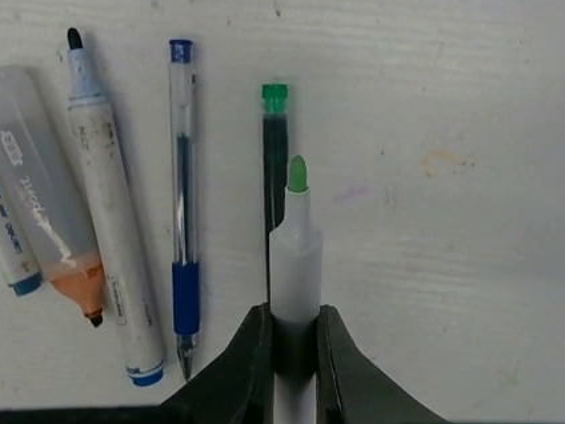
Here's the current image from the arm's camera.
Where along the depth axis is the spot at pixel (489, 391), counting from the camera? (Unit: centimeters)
About 22.3 cm.
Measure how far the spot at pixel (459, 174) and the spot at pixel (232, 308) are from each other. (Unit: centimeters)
About 10.5 cm.
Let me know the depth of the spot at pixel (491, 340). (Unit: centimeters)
About 21.7 cm.
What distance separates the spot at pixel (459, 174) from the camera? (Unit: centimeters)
About 20.0 cm.
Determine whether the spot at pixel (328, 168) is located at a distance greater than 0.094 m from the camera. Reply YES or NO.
YES.
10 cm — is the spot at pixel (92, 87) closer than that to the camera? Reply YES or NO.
NO.
